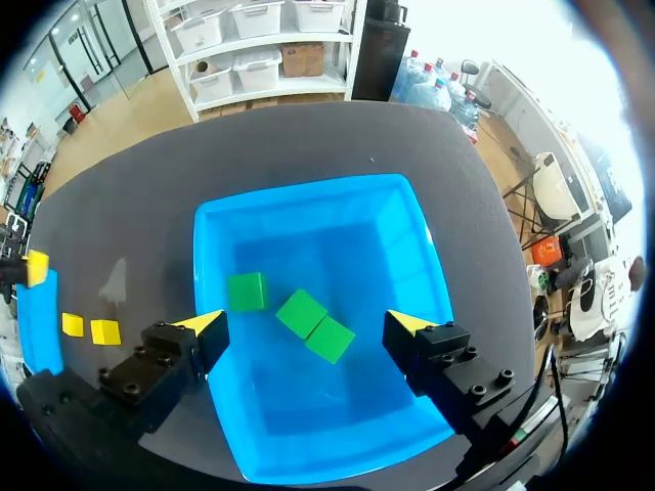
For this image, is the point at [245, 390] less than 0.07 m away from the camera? No
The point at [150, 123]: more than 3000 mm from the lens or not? No
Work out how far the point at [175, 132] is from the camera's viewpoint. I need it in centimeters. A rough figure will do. Its depth is about 27 cm.
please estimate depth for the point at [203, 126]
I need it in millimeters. I'd estimate 274 mm.
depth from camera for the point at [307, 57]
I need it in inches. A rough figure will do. Maybe 41 in.
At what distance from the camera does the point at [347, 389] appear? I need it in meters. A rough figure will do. 0.16 m.
